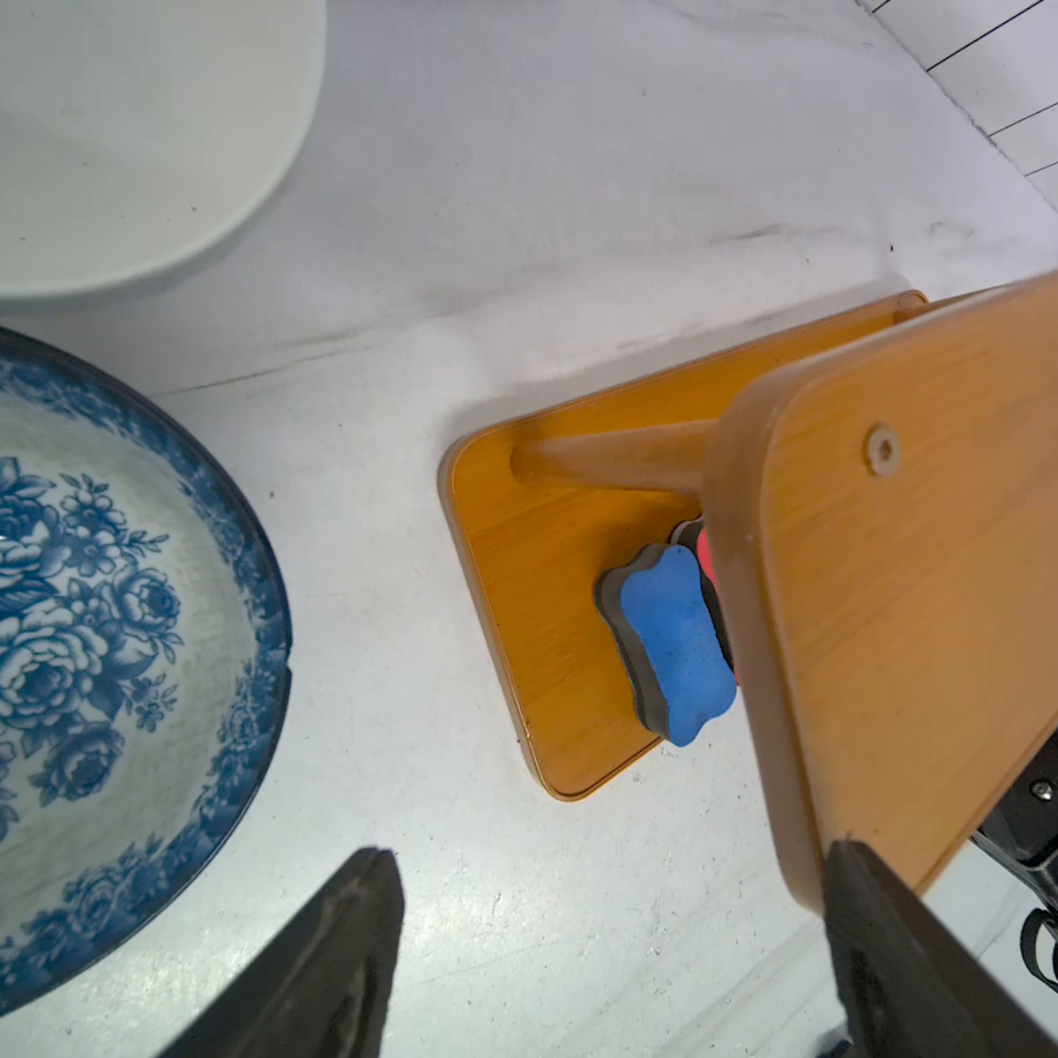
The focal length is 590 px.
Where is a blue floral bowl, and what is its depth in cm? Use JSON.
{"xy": [3, 611], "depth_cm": 13.9}
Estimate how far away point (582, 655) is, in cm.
22.7
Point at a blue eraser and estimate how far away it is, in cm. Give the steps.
Pixel: (650, 600)
Edge pixels: (637, 555), (700, 728)
Span in pixels = √((700 − 637)² + (728 − 555)²) = 184 px
Real span ≈ 6.9 cm
Depth = focal length × real span ÷ span in pixels = 590 × 6.9 ÷ 184 = 22.1 cm
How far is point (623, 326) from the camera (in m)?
0.238
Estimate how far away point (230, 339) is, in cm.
16.7
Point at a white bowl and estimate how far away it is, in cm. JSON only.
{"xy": [10, 148], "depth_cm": 14.1}
